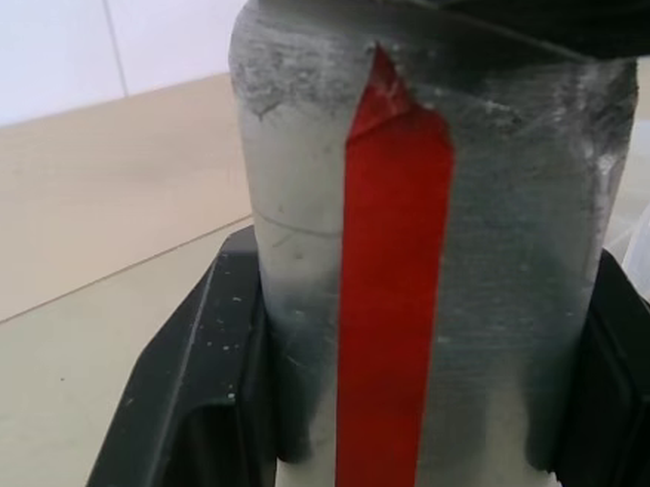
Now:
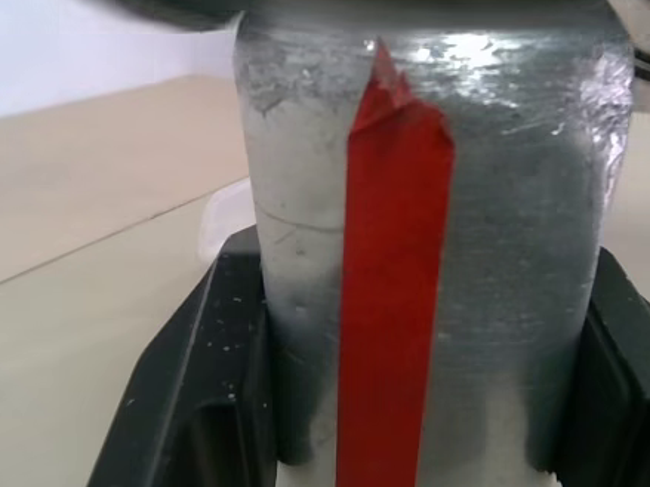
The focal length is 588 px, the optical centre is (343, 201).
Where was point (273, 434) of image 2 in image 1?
on the gripper
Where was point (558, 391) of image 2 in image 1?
on the gripper
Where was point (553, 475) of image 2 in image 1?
on the gripper
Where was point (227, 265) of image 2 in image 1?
on the gripper
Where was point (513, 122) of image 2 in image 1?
moved
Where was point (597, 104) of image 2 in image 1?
moved
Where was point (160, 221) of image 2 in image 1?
hidden
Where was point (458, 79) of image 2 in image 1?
moved
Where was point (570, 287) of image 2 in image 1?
on the gripper
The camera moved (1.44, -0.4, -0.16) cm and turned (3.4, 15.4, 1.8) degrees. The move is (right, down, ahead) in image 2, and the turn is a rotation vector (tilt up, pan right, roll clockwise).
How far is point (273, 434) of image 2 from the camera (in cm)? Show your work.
Same point in image 1: it moves with the camera, so can't triangulate
Depth by eye ≈ 7.2 cm
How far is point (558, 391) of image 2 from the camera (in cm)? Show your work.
Same point in image 1: it moves with the camera, so can't triangulate
Depth by eye ≈ 6.9 cm
